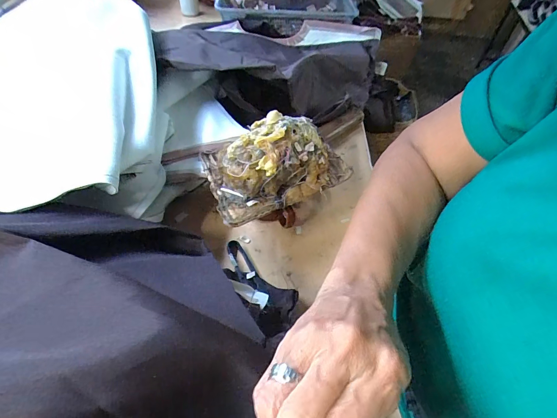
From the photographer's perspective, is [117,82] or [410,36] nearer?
[117,82]

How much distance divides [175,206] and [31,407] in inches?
11.90

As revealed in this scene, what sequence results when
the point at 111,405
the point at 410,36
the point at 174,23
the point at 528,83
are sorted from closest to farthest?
the point at 111,405 < the point at 528,83 < the point at 174,23 < the point at 410,36

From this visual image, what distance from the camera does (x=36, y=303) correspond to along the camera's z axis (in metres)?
0.20

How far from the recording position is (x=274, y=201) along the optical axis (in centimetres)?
35.3

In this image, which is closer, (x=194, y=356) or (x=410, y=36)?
(x=194, y=356)

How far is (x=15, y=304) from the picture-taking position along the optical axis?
0.631 ft

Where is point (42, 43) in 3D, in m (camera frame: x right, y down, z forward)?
(-0.369, -0.258, 0.511)

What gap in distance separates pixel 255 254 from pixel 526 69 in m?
0.30

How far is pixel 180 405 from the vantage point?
0.17 m

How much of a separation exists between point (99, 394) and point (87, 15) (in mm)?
532

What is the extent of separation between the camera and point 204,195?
0.46 metres

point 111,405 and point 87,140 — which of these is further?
point 87,140

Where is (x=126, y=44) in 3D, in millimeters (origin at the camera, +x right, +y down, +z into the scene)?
(-227, -246, 488)

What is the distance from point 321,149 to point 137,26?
326 mm

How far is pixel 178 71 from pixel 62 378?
17.24 inches

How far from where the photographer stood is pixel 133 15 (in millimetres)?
462

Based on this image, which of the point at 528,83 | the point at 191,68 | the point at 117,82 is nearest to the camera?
the point at 528,83

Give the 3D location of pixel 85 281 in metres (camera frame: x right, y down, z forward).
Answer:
(-0.124, 0.046, 0.211)

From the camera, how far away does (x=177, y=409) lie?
0.569ft

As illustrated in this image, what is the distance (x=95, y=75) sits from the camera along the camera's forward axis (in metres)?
0.55

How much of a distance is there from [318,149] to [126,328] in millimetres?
257

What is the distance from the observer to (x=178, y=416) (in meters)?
0.17
